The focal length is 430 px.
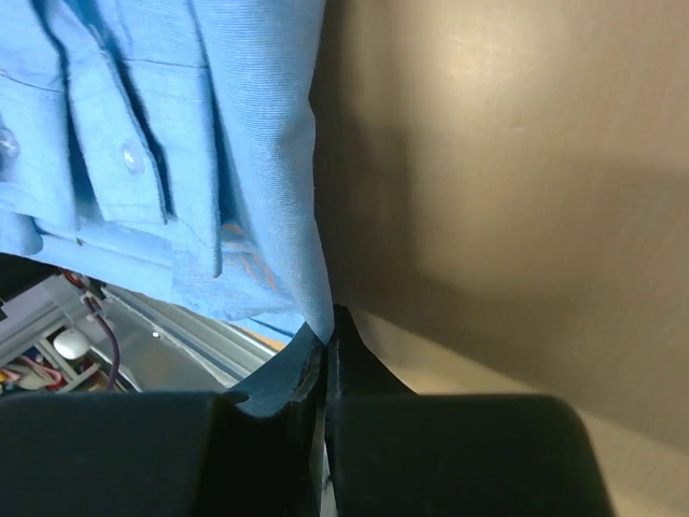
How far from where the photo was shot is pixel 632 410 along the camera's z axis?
0.105m

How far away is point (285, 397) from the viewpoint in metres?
0.072

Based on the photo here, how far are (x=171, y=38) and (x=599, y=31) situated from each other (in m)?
0.082

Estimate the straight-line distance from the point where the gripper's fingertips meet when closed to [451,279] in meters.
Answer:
0.049

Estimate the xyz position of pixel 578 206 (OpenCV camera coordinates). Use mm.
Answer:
(45, -11, 82)

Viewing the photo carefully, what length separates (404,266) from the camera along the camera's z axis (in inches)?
4.92

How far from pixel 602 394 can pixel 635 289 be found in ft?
0.122

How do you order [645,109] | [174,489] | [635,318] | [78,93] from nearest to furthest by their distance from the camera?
[174,489] < [645,109] < [635,318] < [78,93]

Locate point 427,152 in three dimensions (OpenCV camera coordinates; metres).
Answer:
(0.018, -0.025, 0.096)

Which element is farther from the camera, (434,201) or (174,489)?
(434,201)

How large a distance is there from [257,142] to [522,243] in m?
0.062

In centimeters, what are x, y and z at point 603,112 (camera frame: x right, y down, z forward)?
(4.3, -2.5, 7.0)

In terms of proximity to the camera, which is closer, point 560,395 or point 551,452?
point 551,452

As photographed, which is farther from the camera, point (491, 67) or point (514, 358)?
point (514, 358)

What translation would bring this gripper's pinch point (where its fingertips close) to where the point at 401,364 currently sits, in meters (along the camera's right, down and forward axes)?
(0.026, 0.019, 0.010)

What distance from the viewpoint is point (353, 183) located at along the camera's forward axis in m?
0.116

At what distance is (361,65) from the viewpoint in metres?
0.092

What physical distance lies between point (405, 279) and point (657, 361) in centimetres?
6.4

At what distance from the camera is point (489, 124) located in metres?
0.083

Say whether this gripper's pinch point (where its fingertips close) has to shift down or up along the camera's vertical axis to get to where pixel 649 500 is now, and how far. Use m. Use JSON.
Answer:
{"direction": "down", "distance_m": 0.050}

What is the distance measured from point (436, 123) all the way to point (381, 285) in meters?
0.061

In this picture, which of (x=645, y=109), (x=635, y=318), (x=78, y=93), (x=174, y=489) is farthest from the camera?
(x=78, y=93)

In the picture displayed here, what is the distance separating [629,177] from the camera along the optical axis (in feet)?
0.241

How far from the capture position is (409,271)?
12.5 centimetres

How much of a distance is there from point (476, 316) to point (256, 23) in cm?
9.0

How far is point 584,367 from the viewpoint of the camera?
0.106 m

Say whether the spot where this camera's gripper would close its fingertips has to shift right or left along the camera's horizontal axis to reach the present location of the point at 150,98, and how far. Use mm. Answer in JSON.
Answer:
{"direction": "left", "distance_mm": 43}
